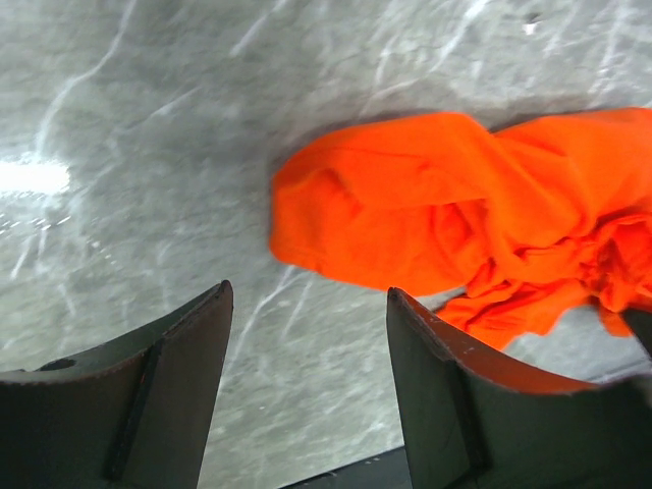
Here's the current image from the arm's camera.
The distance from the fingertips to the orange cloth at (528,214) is 0.200 m.
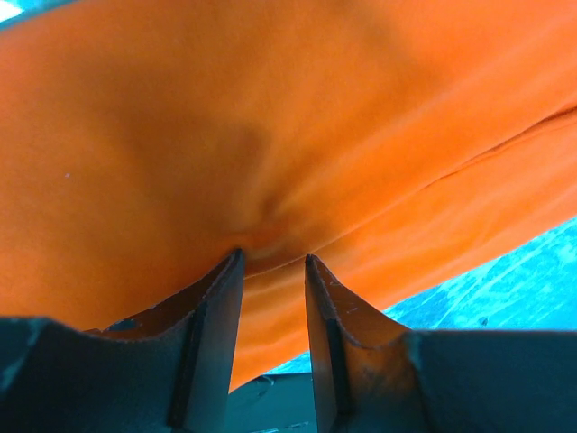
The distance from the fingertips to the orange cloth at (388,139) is 0.069 m.
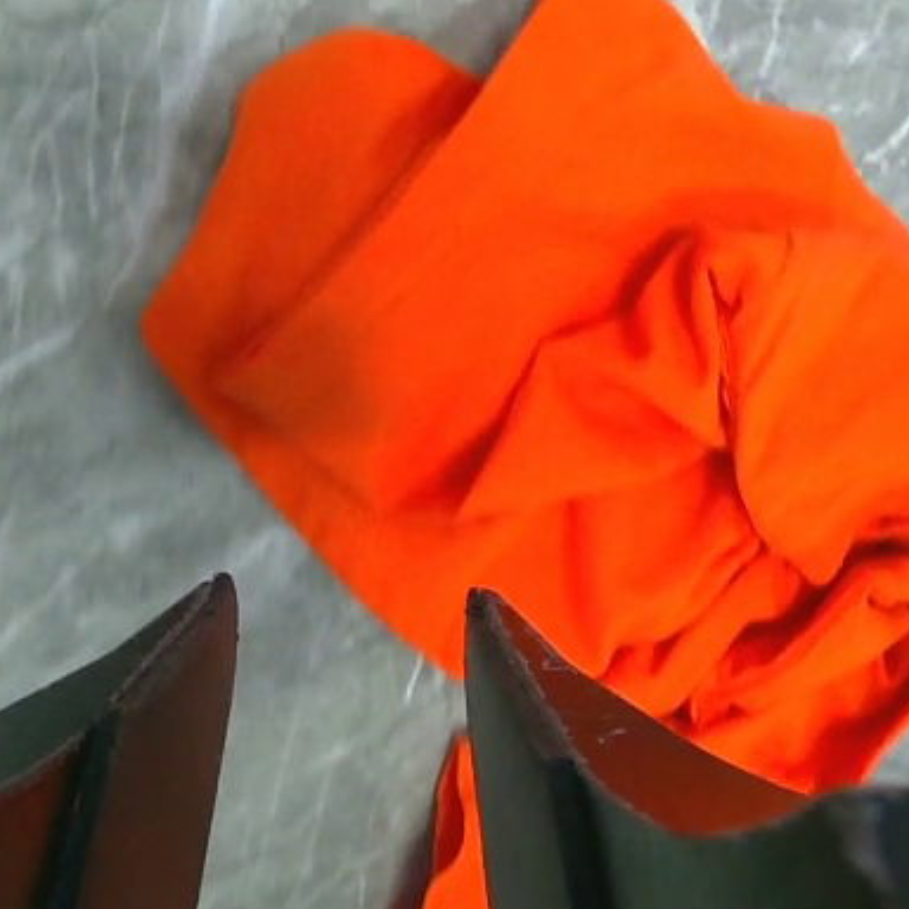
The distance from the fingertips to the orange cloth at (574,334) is 0.097 m.
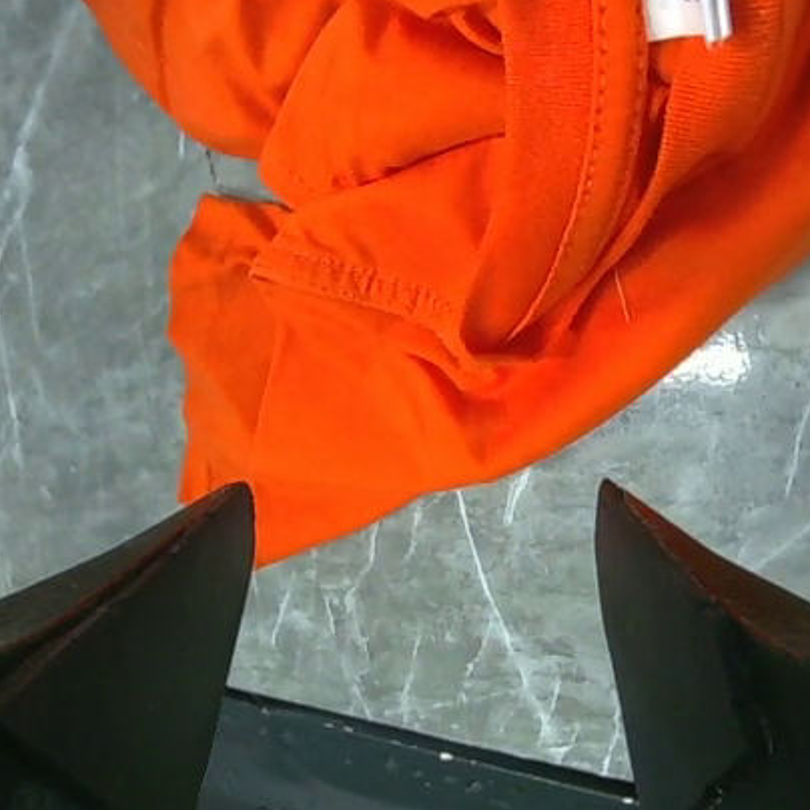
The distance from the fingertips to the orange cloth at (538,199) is 0.074 m.
